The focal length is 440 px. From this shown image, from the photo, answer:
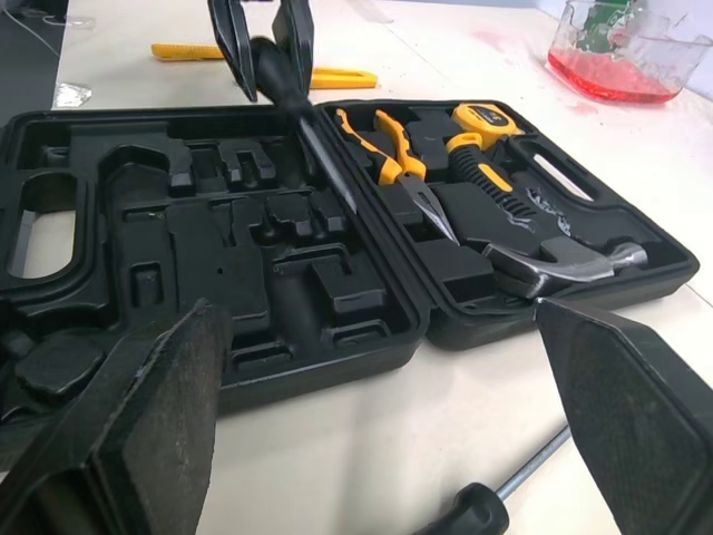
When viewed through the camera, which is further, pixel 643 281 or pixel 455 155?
pixel 455 155

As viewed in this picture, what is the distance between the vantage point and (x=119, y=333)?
19.5 cm

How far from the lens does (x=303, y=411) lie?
19.1 centimetres

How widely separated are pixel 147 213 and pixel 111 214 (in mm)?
19

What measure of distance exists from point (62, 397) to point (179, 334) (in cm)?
12.9

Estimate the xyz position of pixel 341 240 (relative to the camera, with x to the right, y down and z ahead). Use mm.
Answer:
(-9, -16, 255)

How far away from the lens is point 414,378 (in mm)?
212

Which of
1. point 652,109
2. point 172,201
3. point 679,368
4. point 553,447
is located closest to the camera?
point 679,368

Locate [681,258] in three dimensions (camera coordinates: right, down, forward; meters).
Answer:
(0.203, -0.006, 0.272)

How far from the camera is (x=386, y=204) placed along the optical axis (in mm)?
260

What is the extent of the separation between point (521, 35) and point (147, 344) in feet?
2.612

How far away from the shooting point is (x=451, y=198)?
281 millimetres

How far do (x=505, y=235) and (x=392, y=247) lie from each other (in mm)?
74

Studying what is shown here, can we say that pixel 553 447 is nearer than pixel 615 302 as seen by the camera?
Yes

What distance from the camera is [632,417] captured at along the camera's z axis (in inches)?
2.65

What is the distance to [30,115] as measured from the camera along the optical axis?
279 millimetres

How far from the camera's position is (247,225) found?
0.243 meters

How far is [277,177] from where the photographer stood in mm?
291

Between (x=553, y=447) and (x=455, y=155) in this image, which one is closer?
(x=553, y=447)

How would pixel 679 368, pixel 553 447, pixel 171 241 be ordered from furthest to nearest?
pixel 171 241, pixel 553 447, pixel 679 368

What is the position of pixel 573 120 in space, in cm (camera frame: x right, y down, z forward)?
(23.9, -16.2, 48.3)

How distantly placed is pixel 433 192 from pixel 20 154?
250 mm

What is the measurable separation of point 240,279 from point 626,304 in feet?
0.735
